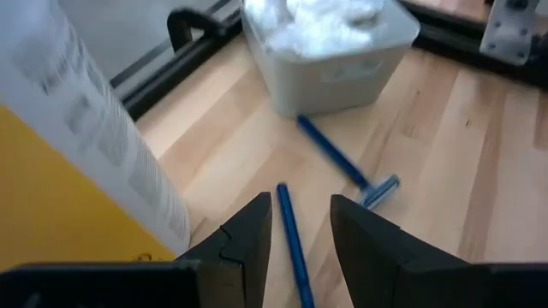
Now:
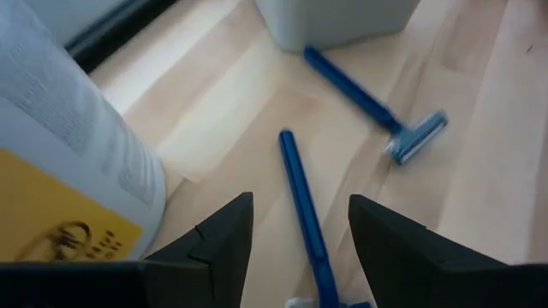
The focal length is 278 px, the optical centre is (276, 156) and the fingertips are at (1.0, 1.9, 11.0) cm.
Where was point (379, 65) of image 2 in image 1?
[355, 131]
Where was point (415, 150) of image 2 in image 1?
[376, 202]
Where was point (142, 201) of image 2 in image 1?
[175, 232]
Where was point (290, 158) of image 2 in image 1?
[284, 204]
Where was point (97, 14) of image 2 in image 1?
[143, 77]
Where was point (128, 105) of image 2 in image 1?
[161, 154]
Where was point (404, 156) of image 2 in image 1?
[368, 206]
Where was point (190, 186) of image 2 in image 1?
[209, 223]
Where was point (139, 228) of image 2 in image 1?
[174, 253]
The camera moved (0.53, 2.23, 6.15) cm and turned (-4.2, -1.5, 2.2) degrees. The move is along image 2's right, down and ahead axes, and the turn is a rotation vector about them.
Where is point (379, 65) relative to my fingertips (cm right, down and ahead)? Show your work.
Same point in image 1: (355, 131)
Lens distortion: small
With the camera's turn undone = (355, 131) rotated by (4.2, 1.5, -2.2) degrees = (362, 107)
Disparity in y = 107 − 65 = 42 px
Pixels from centre = 107 − 156 = -49 px
Depth = (focal length × move down − pixels from centre × move ahead) / disparity = (278 × 2.23 − (-49) × 6.15) / 42 = (619.94 − (-301.35)) / 42 = 921.29 / 42 = 21.9 cm
Right of the camera = (x − centre x) × depth / focal length = (379 − 276) × 21.9 / 278 = 8.1 cm
Down from the camera = (y − centre y) × depth / focal length = (65 − 156) × 21.9 / 278 = -7.2 cm
Offset = (right, down, depth) − fingertips = (8.1, -7.2, 21.9) − (1.0, 1.9, 11.0) = (7.1, -9.1, 10.9) cm
Between the fingers? no
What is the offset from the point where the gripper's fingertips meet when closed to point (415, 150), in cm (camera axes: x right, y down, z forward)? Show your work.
Same point in image 1: (376, 202)
Lens distortion: small
With the camera's turn undone = (376, 202) rotated by (4.2, 1.5, -2.2) degrees = (385, 178)
Disparity in x = 385 − 415 = -30 px
Pixels from centre = 385 − 276 = 109 px
Depth = (focal length × move right − pixels from centre × move ahead) / disparity = (278 × 0.53 − 109 × 6.15) / (-30) = (147.34 − 670.35) / (-30) = -523.01 / (-30) = 17.4 cm
Right of the camera = (x − centre x) × depth / focal length = (415 − 276) × 17.4 / 278 = 8.7 cm
Down from the camera = (y − centre y) × depth / focal length = (150 − 156) × 17.4 / 278 = -0.4 cm
Offset = (right, down, depth) − fingertips = (8.7, -0.4, 17.4) − (1.0, 1.9, 11.0) = (7.7, -2.3, 6.4) cm
Between the fingers? no
